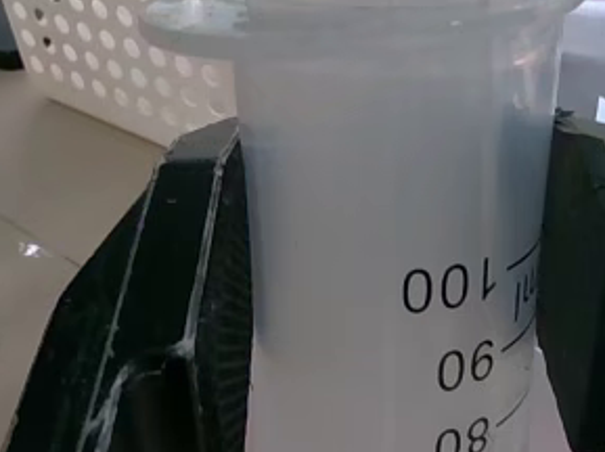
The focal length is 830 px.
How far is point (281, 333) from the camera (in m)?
0.091
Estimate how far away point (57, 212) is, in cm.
32.5
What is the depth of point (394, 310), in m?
0.085
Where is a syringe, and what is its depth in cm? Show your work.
Position in the image: (392, 394)
Opposite edges: (148, 29), (555, 80)
Apparent size = sqrt((555 - 148)^2 + (80 - 29)^2) = 410 px
Real size ≈ 4.2 cm
Depth = focal length * real size / apparent size = 830 * 4.2 / 410 = 8.5 cm
